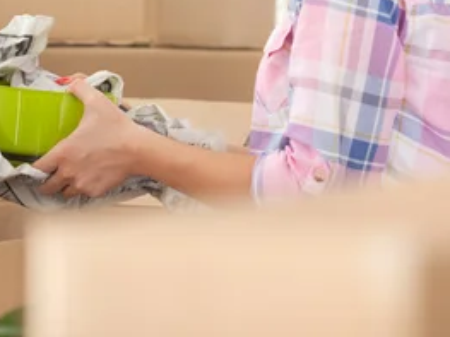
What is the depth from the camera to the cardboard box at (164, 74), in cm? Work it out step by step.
Edge pixels: (43, 66), (255, 74)
Real size across the line of sight: about 25.2 cm
Size in pixels = sqrt((255 - 43)^2 + (74 - 66)^2) = 212 px
Focal length: about 2340 px
Distance from the camera = focal length * real size / size in pixels = 2340 * 25.2 / 212 = 278.2 cm
